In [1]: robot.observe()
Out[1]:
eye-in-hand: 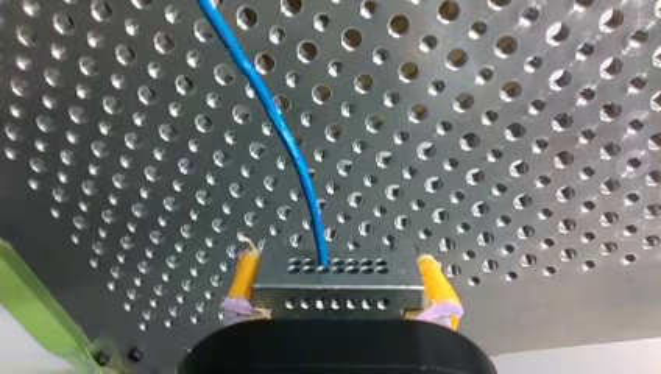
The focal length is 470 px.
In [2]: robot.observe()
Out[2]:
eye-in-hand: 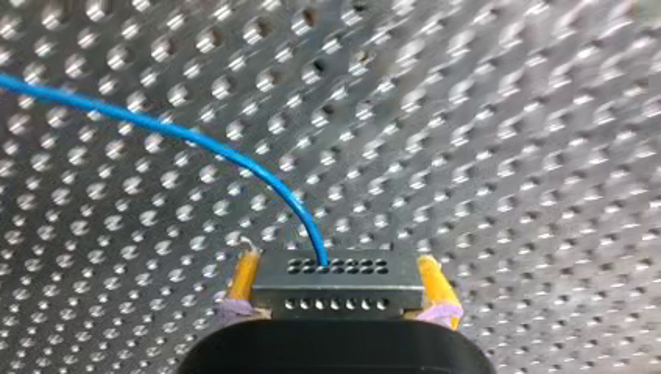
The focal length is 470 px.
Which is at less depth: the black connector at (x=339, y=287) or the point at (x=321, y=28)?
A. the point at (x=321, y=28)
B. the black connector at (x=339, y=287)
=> B
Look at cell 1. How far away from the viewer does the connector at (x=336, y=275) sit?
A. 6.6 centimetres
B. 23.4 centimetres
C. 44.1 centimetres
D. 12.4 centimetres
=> D
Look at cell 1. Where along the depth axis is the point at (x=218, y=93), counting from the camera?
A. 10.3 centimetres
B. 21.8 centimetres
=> B
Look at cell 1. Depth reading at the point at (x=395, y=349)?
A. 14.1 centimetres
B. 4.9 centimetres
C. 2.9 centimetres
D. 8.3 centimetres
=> D
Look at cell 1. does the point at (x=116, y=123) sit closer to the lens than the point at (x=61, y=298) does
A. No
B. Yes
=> B
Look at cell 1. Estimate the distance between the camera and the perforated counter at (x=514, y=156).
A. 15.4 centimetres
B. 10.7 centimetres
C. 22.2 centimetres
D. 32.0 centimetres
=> C
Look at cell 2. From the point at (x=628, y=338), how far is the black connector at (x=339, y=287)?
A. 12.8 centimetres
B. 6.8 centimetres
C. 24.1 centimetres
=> C
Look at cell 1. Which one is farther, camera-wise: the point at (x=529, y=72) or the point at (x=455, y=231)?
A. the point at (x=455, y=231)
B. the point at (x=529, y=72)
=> A
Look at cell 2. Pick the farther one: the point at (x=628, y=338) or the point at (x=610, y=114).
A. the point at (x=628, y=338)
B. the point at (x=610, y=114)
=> A
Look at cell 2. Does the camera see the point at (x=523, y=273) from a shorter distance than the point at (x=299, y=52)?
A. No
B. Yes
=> A
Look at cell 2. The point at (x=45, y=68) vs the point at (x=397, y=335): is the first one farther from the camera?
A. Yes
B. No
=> A
